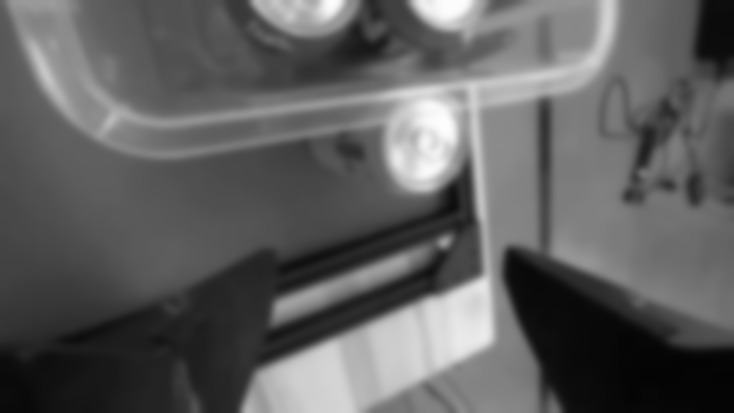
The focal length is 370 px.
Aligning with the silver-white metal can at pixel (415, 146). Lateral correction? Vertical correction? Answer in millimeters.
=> right 15 mm / up 17 mm
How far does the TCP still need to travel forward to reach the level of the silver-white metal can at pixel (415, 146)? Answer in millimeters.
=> 96 mm
